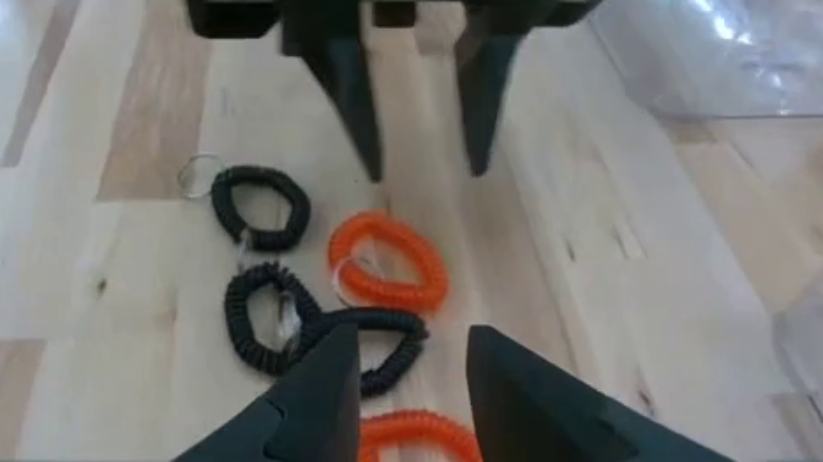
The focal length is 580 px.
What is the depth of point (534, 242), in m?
0.271
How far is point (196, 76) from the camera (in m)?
0.334
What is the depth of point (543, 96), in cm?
33.9
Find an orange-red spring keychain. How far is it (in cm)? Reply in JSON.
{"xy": [395, 295], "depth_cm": 24.3}
